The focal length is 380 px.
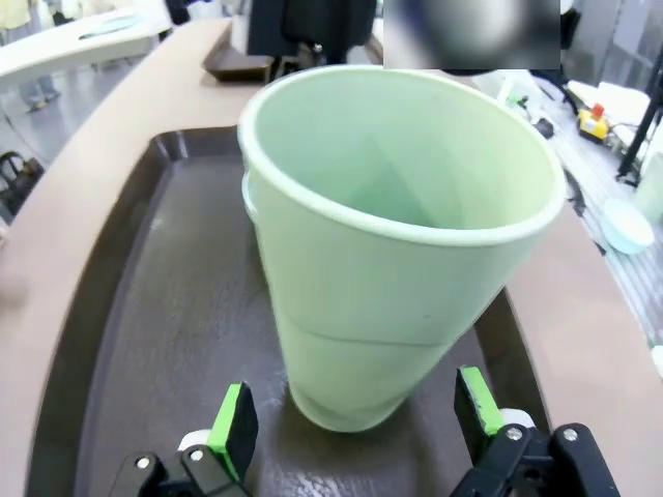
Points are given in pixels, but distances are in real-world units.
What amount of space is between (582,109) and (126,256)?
1093 mm

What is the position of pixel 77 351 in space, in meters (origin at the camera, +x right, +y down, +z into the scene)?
(-0.157, 0.061, 0.191)

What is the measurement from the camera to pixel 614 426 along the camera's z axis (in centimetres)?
19.2

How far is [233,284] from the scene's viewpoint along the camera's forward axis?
0.828ft

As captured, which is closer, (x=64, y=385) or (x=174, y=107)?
(x=64, y=385)

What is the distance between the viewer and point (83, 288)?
213mm

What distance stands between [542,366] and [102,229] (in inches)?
13.11

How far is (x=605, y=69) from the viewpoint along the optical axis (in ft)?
8.419

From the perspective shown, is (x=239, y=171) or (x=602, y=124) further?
(x=602, y=124)

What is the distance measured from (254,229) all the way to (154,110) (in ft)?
0.928

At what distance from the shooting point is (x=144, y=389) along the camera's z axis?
196 mm

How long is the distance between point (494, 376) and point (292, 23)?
24.3 cm

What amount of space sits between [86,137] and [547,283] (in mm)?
533

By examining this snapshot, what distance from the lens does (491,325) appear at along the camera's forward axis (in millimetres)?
231

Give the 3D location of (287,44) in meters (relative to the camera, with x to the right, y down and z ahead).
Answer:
(-0.025, -0.122, 0.194)

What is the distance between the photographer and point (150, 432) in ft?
0.588

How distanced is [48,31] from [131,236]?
1597 mm

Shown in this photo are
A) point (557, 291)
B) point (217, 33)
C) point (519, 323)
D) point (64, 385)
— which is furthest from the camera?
point (217, 33)

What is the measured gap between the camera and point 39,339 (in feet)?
0.688

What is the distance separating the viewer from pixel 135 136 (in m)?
0.391

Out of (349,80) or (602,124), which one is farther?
(602,124)

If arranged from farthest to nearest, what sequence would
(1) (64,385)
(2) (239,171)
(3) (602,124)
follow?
(3) (602,124) → (2) (239,171) → (1) (64,385)

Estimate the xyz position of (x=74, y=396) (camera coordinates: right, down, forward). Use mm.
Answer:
(-153, 85, 177)
